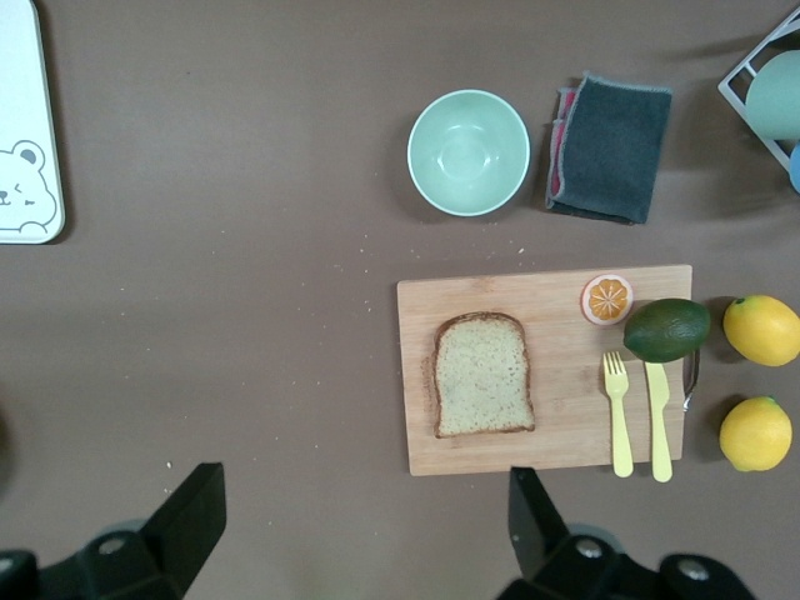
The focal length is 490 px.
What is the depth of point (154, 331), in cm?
56.7
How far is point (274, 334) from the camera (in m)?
0.566
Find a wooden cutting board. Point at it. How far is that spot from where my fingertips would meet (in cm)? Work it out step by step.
Where the fingertips would meet: at (371, 478), depth ≈ 16.4 cm
Wooden cutting board: at (570, 436), depth ≈ 57.1 cm
Forward = object depth - fingertip depth = 57.1 - 16.4 = 40.7 cm
Right of the fingertips ≈ 20.9 cm
Down from the fingertips ≈ 10.0 cm
Distance = √(forward² + right² + down²) = √(40.7² + 20.9² + 10.0²) = 46.8 cm
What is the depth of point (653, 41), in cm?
50.0
